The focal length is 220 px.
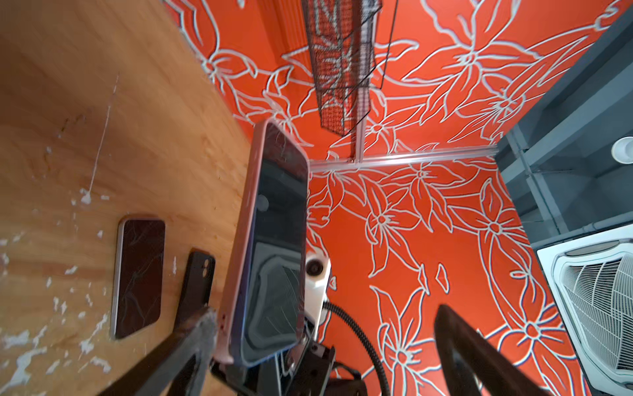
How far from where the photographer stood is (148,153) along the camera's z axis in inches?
14.07

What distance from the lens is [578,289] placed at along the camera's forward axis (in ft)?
5.368

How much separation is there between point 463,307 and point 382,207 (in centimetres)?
39.0

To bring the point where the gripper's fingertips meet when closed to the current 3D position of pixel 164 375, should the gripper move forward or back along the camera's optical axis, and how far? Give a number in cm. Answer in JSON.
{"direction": "back", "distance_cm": 2.8}

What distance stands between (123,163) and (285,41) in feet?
1.332

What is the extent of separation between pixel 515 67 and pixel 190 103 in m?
0.803

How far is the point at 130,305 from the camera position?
30.3 centimetres

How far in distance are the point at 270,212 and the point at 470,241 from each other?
33.60 inches

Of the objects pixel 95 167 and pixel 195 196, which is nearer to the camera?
pixel 95 167

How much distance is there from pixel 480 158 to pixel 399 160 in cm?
31.8

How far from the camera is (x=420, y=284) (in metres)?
0.743

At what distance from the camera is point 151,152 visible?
0.363 metres

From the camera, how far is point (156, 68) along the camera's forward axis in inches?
15.17

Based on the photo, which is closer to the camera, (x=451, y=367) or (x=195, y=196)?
(x=451, y=367)

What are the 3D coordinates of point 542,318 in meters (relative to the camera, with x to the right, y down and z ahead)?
(0.667, 0.357, 0.664)

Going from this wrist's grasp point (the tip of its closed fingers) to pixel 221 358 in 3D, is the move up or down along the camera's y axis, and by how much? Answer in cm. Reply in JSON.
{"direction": "down", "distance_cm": 2.6}

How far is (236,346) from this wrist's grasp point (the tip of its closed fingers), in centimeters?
4.9

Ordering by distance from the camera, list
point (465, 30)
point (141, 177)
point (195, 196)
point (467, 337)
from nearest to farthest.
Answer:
point (467, 337)
point (141, 177)
point (195, 196)
point (465, 30)

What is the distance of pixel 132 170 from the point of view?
326 mm

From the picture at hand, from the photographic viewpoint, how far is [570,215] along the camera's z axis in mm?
2107

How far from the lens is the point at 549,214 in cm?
219.9

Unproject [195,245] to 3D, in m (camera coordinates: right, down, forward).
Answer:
(-0.254, 0.102, 0.452)

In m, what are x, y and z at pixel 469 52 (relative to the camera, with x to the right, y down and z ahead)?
(0.367, -0.320, 0.547)

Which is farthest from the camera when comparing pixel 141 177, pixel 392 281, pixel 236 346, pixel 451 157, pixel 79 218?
pixel 451 157

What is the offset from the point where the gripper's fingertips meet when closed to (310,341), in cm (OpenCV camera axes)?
(-1.0, 8.9, 12.5)

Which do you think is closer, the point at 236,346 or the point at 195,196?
the point at 236,346

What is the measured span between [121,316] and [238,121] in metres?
0.572
